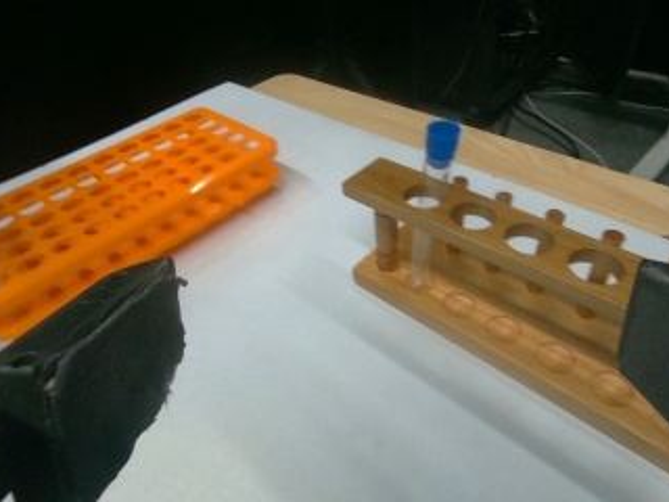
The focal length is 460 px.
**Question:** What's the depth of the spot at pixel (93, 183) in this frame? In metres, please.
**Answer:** 0.373 m

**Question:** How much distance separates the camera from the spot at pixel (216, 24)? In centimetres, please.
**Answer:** 127.1 cm

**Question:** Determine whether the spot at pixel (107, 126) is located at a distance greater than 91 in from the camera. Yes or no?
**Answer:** No

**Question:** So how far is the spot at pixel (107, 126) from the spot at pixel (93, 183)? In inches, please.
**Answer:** 32.8 in

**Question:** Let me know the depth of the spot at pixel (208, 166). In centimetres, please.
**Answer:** 37.0 cm

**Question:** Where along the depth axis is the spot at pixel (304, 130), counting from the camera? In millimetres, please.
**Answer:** 495 mm

